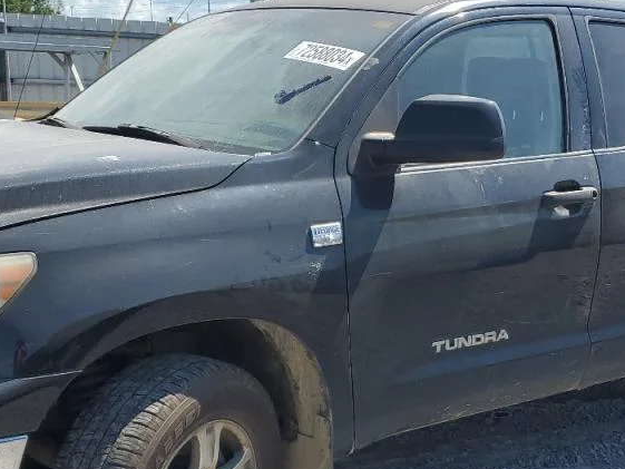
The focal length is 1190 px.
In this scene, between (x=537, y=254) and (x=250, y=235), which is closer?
(x=250, y=235)

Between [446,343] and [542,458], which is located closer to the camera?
[446,343]

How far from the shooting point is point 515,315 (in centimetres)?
419

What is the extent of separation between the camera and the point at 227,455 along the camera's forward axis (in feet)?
11.7

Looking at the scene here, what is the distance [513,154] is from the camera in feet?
14.1

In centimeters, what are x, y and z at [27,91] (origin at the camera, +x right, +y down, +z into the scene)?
(-485, -241, 2063)

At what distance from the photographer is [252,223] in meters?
3.52

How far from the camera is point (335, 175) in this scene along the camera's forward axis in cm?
374

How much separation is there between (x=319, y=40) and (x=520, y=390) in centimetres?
145

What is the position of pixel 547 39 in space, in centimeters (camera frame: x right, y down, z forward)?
(89, -74, 454)

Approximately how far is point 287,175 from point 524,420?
2.45 meters

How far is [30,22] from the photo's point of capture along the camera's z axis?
2155 centimetres

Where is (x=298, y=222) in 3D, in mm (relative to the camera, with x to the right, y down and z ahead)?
(-43, -36, 3600)

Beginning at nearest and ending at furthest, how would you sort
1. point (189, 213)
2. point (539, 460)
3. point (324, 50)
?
point (189, 213) → point (324, 50) → point (539, 460)

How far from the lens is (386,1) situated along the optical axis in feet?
14.4

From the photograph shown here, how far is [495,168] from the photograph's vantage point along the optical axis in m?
4.17

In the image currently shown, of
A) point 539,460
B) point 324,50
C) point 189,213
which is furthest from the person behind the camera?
point 539,460

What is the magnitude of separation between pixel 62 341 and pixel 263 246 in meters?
0.69

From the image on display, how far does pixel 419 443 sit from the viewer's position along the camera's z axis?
519 centimetres

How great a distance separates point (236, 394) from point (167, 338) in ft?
0.95

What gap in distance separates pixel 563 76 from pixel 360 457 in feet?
5.82

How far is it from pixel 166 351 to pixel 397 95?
1162mm

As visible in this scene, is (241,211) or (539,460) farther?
(539,460)
